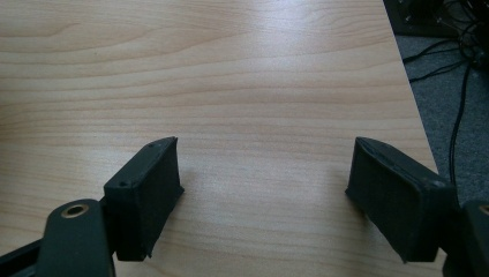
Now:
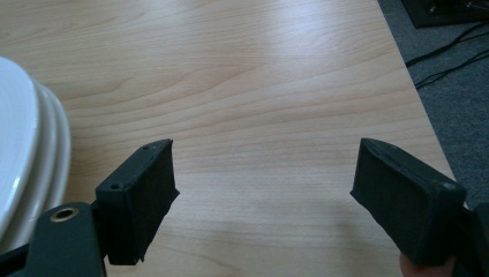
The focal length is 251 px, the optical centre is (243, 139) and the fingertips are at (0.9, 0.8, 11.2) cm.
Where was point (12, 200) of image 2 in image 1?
out of view
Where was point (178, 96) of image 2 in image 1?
[135, 55]
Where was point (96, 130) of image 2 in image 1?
[18, 83]
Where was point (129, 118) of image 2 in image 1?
[67, 73]
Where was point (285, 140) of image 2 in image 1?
[260, 124]
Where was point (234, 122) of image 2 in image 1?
[202, 96]
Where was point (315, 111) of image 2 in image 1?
[299, 95]
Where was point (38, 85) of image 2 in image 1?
out of view
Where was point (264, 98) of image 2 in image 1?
[241, 72]
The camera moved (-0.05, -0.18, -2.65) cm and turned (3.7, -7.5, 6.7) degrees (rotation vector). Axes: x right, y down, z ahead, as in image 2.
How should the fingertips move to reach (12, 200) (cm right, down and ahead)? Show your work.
Same point in image 1: out of view, so can't triangulate
Estimated depth ≈ 9.4 cm
Right of the camera = (x - centre x) × depth / focal length = (12 - 243) × 9.4 / 251 = -8.7 cm
Down from the camera = (y - centre y) × depth / focal length = (200 - 139) × 9.4 / 251 = 2.3 cm
From the fingertips = (right, down, depth) - fingertips = (-8.7, 2.3, 9.4) - (0.9, 0.8, 11.2) = (-9.6, 1.5, -1.8) cm
Between the fingers? no
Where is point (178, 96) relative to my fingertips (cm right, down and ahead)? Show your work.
Same point in image 1: (135, 55)
Lens distortion: small
Corrected for the turn = (135, 55) rotated by (-3.7, 7.5, -6.7) degrees = (166, 87)
Shift in x = 166 - 178 = -12 px
Pixels from centre = 166 - 243 = -77 px
Depth = (focal length × move right - pixels from centre × move ahead) / shift = (251 × (-0.05) - (-77) × (-2.65)) / (-12) = (-12.55 - 204.05) / (-12) = -216.6 / (-12) = 18.1 cm
Right of the camera = (x - centre x) × depth / focal length = (178 - 243) × 18.1 / 251 = -4.7 cm
Down from the camera = (y - centre y) × depth / focal length = (96 - 139) × 18.1 / 251 = -3.1 cm
From the fingertips = (right, down, depth) - fingertips = (-4.7, -3.1, 18.1) - (0.9, 0.8, 11.2) = (-5.6, -3.9, 6.9) cm
Between the fingers? no
